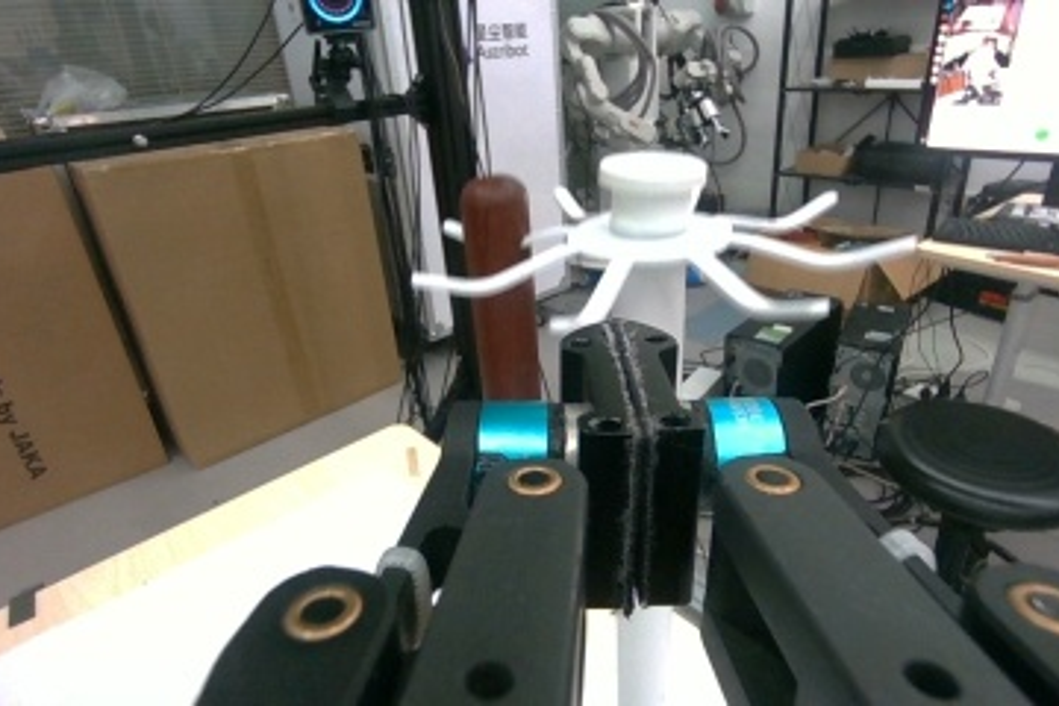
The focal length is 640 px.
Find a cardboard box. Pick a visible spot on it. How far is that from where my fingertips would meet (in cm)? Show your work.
Where the fingertips would meet: at (598, 388), depth ~ 11.2 cm
Cardboard box: at (233, 222), depth ~ 180.3 cm
Forward = object depth - fingertip depth = 180.3 - 11.2 = 169.1 cm
Right of the fingertips ~ -89.8 cm
Down from the fingertips ~ -37.2 cm
Total distance = sqrt(forward**2 + right**2 + down**2) = sqrt(169.1**2 + (-89.8)**2 + (-37.2)**2) = 195.0 cm
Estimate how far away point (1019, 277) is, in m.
1.251
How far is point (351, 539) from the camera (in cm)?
66.9
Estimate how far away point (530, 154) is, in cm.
250.6
